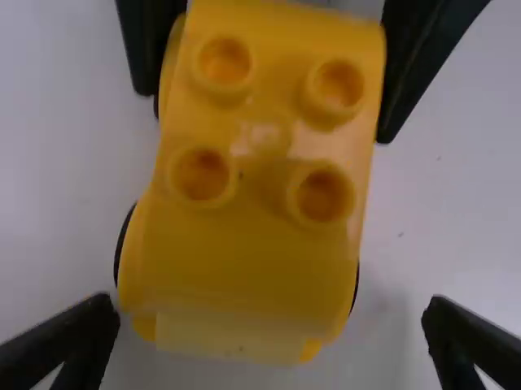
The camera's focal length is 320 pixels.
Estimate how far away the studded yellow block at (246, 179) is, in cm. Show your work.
Actual size ≈ 3.6 cm
Edge pixels: (156, 167), (366, 195)
Size in pixels = √((366 − 156)² + (195 − 167)²) = 212 px
Depth = focal length × actual size ÷ size in pixels = 320 × 3.6 ÷ 212 = 5.4 cm
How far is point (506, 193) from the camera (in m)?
0.117
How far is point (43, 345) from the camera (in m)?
0.065
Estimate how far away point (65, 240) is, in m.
0.099
